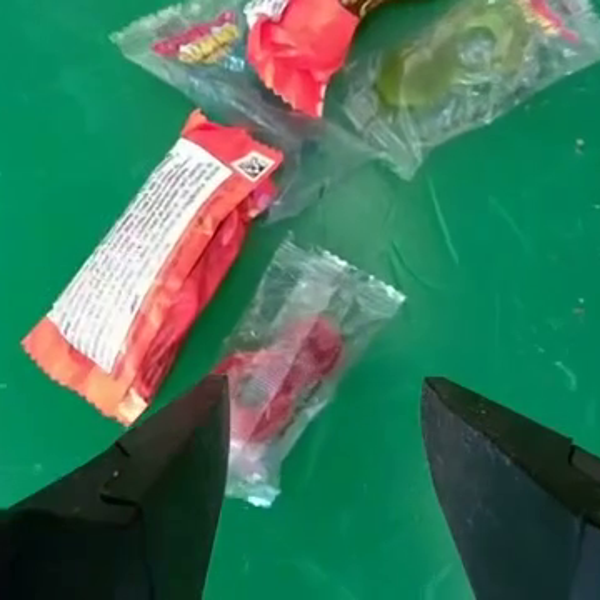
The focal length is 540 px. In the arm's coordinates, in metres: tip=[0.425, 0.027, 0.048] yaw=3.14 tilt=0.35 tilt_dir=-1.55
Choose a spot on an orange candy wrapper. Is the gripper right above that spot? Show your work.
Orange candy wrapper: at (102, 344)
Where the gripper would land: (316, 370)
Gap right in the picture ≈ -0.060 m
Gap up in the picture ≈ 0.009 m
Picture right, in the arm's axes = (cos(yaw), sin(yaw)) = (cos(3.14), sin(3.14)) = (-1.000, 0.002)
Picture up, in the arm's axes = (-sin(yaw), cos(yaw)) = (-0.002, -1.000)
Move = gap right × picture right + gap up × picture up = -0.060 × (-1.000, 0.002) + 0.009 × (-0.002, -1.000) = (0.060, -0.009) m
Goal = tip + move = (0.425, 0.027) + (0.060, -0.009) = (0.485, 0.018) m
Length of the move = √(0.060² + (-0.009)²) = 0.061 m
Lined up (within 0.02 m)? 0.061 ≥ 0.02, so no
